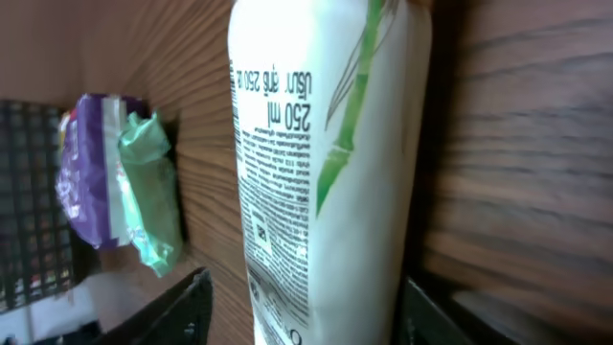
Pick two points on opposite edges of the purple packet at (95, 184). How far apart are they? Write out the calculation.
Physical span ≈ 12.5 cm
Opposite edges: (89, 243), (106, 96)
Span in pixels = √((106 − 89)² + (243 − 96)²) = 148 px
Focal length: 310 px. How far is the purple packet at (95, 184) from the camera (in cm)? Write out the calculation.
Distance from the camera = focal length × physical span / span in pixels = 310 × 12.5 / 148 = 26.2 cm
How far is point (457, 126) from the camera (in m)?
0.08
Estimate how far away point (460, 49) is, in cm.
7.8
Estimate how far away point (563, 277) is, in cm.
6.6
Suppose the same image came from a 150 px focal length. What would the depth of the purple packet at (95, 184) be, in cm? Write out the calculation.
Distance from the camera = focal length × physical span / span in pixels = 150 × 12.5 / 148 = 12.7 cm
